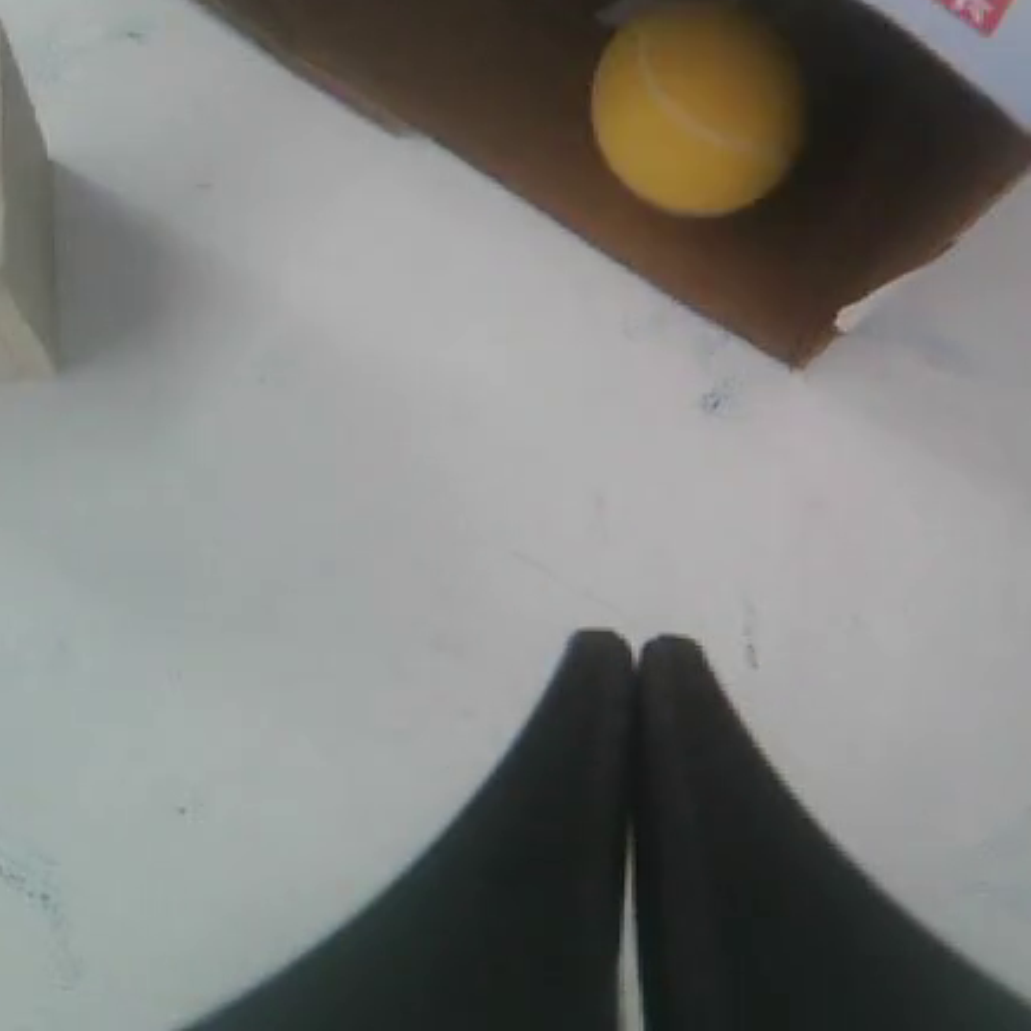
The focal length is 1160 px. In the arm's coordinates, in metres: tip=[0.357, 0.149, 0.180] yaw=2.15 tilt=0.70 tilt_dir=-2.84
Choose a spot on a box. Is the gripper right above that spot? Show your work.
Box: pixel (947, 20)
Spot straight below the gripper: (452, 762)
Offset right in the picture ≈ 0.070 m
Offset up in the picture ≈ 0.131 m
Picture right, in the arm's axes = (cos(yaw), sin(yaw)) = (cos(2.15), sin(2.15)) = (-0.547, 0.837)
Picture up, in the arm's axes = (-sin(yaw), cos(yaw)) = (-0.837, -0.547)
Move = offset right × picture right + offset up × picture up = 0.070 × (-0.547, 0.837) + 0.131 × (-0.837, -0.547) = (-0.148, -0.013) m
Goal = tip + move = (0.357, 0.149) + (-0.148, -0.013) = (0.209, 0.136) m
Length of the move = √((-0.148)² + (-0.013)²) = 0.149 m
Lined up (within 0.02 m)? 0.149 ≥ 0.02, so no
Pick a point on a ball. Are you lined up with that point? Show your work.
Ball: pixel (698, 95)
Spot straight below the gripper: (452, 762)
Offset right in the picture ≈ 0.047 m
Offset up in the picture ≈ 0.163 m
Picture right, in the arm's axes = (cos(yaw), sin(yaw)) = (cos(2.15), sin(2.15)) = (-0.547, 0.837)
Picture up, in the arm's axes = (-sin(yaw), cos(yaw)) = (-0.837, -0.547)
Move = offset right × picture right + offset up × picture up = 0.047 × (-0.547, 0.837) + 0.163 × (-0.837, -0.547) = (-0.162, -0.050) m
Goal = tip + move = (0.357, 0.149) + (-0.162, -0.050) = (0.195, 0.099) m
Length of the move = √((-0.162)² + (-0.050)²) = 0.170 m
Lined up (within 0.02 m)? 0.170 ≥ 0.02, so no
